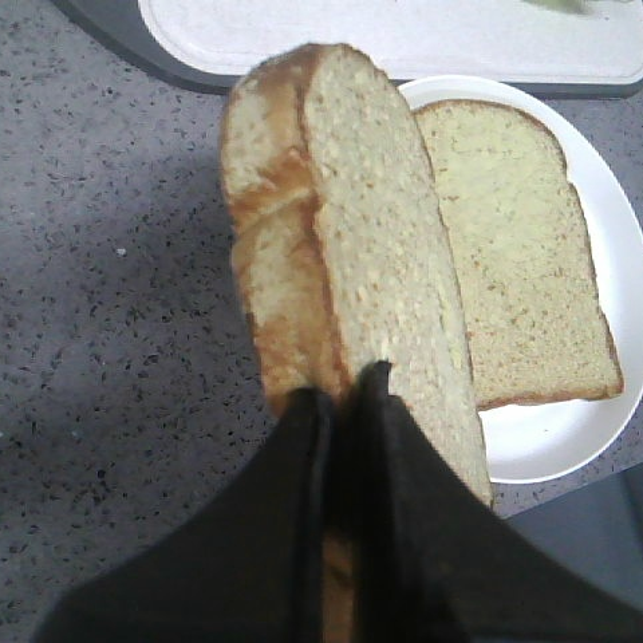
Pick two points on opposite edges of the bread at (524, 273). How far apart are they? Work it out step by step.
True span ≈ 13.9 cm
Endpoints: (488, 102), (552, 401)
Apparent span = sqrt((552 - 488)^2 + (401 - 102)^2) = 306 px
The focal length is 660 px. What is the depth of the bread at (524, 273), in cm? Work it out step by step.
Distance from the camera = focal length * true span / apparent span = 660 * 13.9 / 306 = 30.0 cm
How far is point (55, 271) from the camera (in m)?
0.230
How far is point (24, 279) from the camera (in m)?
0.225
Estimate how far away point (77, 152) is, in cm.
24.2
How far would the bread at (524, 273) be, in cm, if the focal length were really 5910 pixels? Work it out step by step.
Distance from the camera = focal length * true span / apparent span = 5910 * 13.9 / 306 = 268.5 cm
